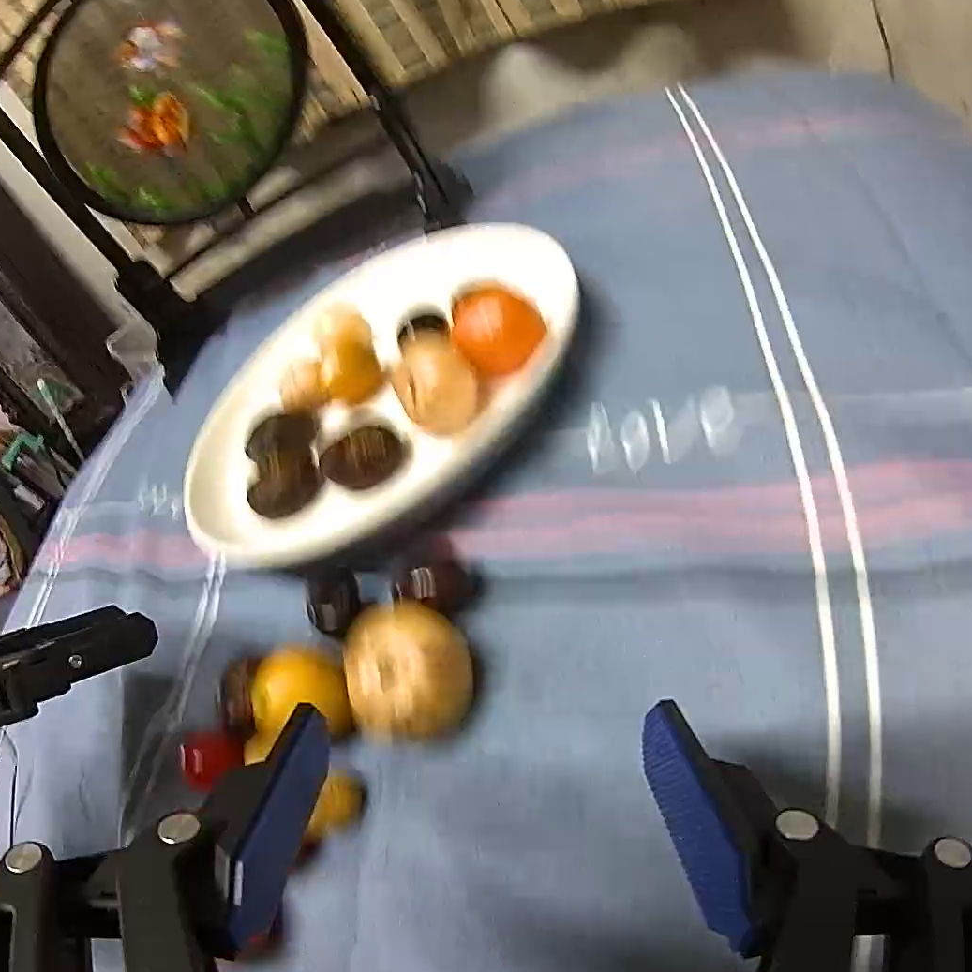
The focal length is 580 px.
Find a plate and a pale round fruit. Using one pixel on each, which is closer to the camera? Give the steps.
Plate: pixel (415, 276), depth ≈ 35.9 cm
Pale round fruit: pixel (411, 681), depth ≈ 17.9 cm
Comparison: 17.9 < 35.9
Closer: pale round fruit
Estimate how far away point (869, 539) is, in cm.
15.2
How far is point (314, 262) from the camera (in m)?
0.488
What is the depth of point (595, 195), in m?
0.338
